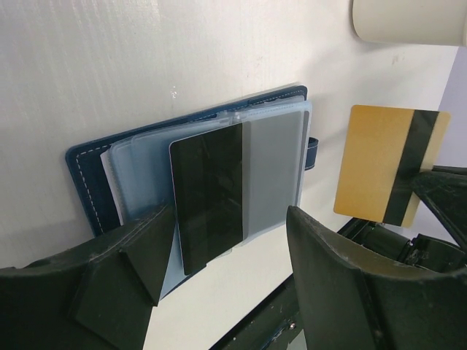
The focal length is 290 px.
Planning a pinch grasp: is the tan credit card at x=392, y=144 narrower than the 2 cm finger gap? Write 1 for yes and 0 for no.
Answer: 0
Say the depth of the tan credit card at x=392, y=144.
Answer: About 17.9 cm.
